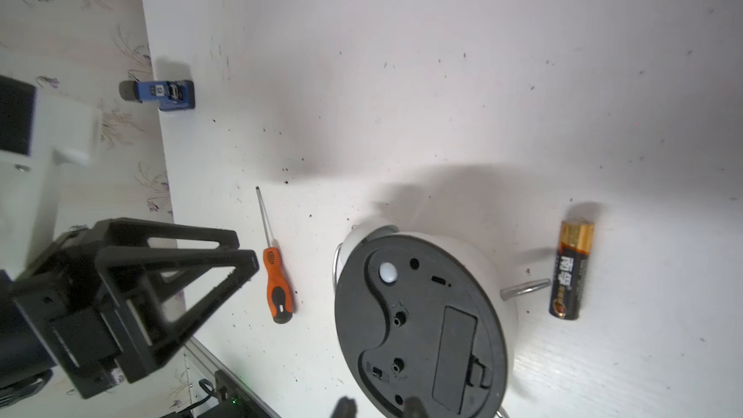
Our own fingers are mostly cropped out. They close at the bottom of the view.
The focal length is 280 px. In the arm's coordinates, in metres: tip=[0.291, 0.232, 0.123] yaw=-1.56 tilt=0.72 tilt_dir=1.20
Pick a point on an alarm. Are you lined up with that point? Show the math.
Alarm: at (421, 333)
Where the gripper would land, going straight down: (458, 331)
Error right in the image ≈ -0.021 m
Error up in the image ≈ -0.009 m
Image right, in the arm's axes = (cos(yaw), sin(yaw)) = (cos(-1.56), sin(-1.56)) = (0.011, -1.000)
Image up, in the arm's axes = (-sin(yaw), cos(yaw)) = (1.000, 0.011)
Move = error right × image right + error up × image up = -0.021 × (0.011, -1.000) + (-0.009) × (1.000, 0.011) = (-0.009, 0.021) m
Goal = tip + move = (0.291, 0.232) + (-0.009, 0.021) = (0.282, 0.253) m
Length of the move = √((-0.009)² + 0.021²) = 0.023 m
Lined up (within 0.02 m)? 0.023 ≥ 0.02, so no
